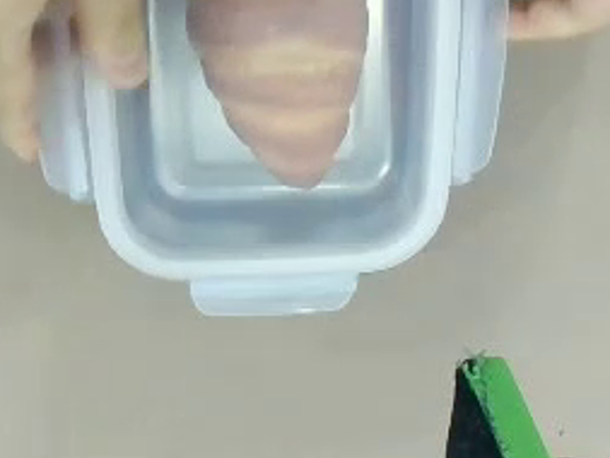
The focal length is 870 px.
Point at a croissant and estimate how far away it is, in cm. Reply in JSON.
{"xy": [278, 6], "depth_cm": 31.1}
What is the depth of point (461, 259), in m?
0.397
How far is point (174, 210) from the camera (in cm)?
36.3
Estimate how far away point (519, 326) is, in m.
0.409
